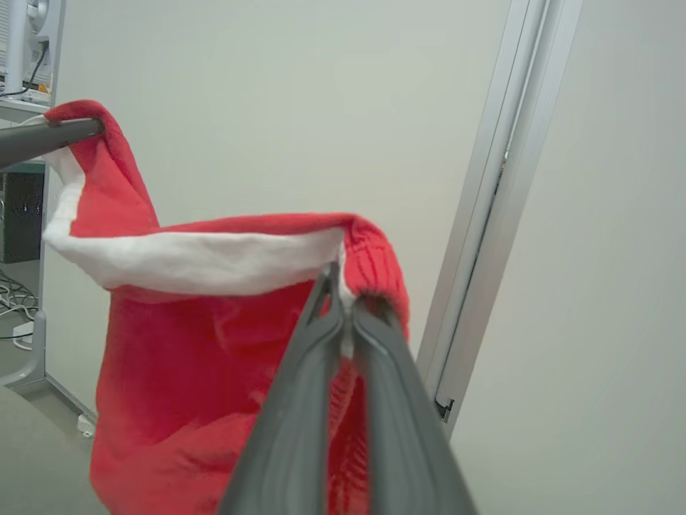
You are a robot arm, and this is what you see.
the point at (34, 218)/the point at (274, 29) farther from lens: The point at (34, 218).
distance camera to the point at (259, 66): 523 mm.
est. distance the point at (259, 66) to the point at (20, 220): 1805 mm.
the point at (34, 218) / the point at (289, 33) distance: 1867 mm.
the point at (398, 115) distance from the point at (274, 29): 243 mm.
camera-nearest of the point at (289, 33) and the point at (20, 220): The point at (289, 33).
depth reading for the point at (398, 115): 434 mm.
